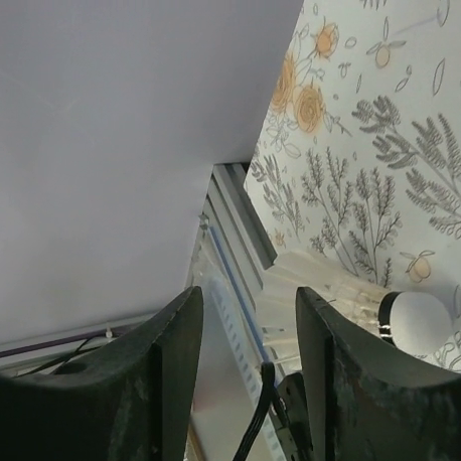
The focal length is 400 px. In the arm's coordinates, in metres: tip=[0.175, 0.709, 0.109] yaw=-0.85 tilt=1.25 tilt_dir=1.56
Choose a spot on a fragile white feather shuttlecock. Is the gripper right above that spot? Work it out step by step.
Fragile white feather shuttlecock: at (412, 321)
Where the gripper would land: (414, 273)
Offset right in the image ≈ 0.020 m
Offset up in the image ≈ -0.014 m
Image right, in the arm's axes = (cos(yaw), sin(yaw)) = (cos(-0.85), sin(-0.85)) = (0.660, -0.751)
Image up, in the arm's axes = (-sin(yaw), cos(yaw)) = (0.751, 0.660)
Move = offset right × image right + offset up × image up = 0.020 × (0.660, -0.751) + (-0.014) × (0.751, 0.660) = (0.003, -0.024) m
Target = tip + move = (0.175, 0.709) + (0.003, -0.024) = (0.178, 0.685) m
Distance to move = √(0.003² + (-0.024)²) = 0.024 m
Lined up (within 0.02 m)? 0.024 ≥ 0.02, so no
